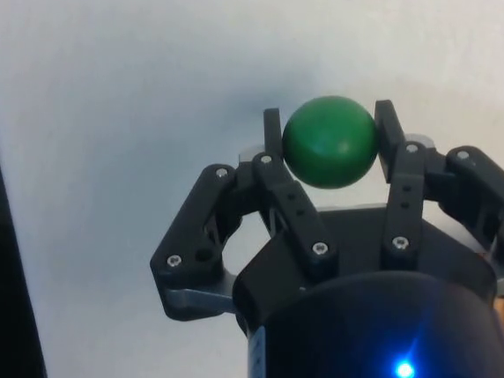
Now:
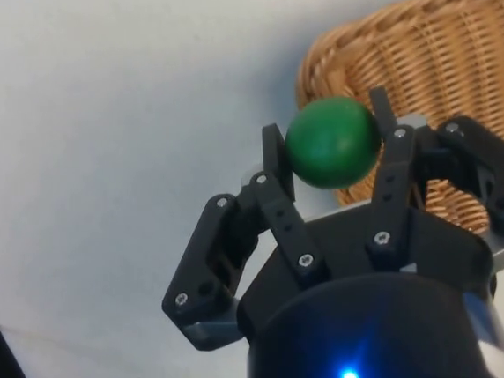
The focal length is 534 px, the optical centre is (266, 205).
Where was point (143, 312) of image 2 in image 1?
out of view
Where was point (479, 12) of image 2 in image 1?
out of view
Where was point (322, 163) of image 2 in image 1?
moved
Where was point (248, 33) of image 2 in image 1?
hidden
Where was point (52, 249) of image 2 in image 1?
[139, 364]
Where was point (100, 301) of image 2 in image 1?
out of view
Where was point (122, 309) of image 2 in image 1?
out of view
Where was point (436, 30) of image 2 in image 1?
out of view
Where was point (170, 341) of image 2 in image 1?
out of view
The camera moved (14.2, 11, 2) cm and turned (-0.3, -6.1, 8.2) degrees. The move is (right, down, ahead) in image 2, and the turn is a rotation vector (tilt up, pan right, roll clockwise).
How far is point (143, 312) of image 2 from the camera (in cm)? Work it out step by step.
Match in image 1: out of view, so can't triangulate
Depth ≈ 51.0 cm
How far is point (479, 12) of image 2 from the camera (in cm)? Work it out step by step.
Match in image 1: out of view, so can't triangulate
Depth ≈ 32.0 cm
